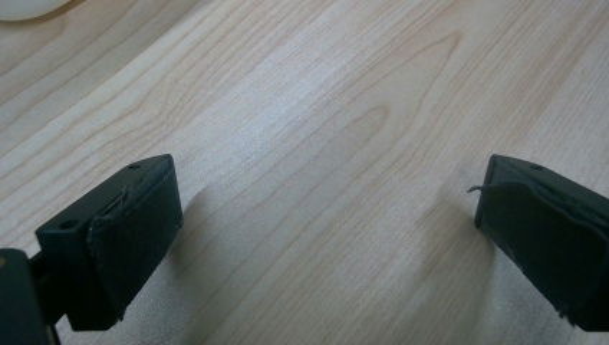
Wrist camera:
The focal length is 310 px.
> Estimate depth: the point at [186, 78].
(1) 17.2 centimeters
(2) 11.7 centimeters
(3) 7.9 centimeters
(2) 11.7 centimeters
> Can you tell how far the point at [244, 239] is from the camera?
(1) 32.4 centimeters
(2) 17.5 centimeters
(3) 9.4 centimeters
(3) 9.4 centimeters
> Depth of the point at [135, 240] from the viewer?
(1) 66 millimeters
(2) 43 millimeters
(1) 66 millimeters
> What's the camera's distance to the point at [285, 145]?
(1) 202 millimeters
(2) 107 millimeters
(2) 107 millimeters
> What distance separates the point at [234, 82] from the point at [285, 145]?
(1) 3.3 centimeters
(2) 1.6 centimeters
(1) 3.3 centimeters
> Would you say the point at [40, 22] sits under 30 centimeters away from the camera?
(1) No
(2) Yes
(2) Yes
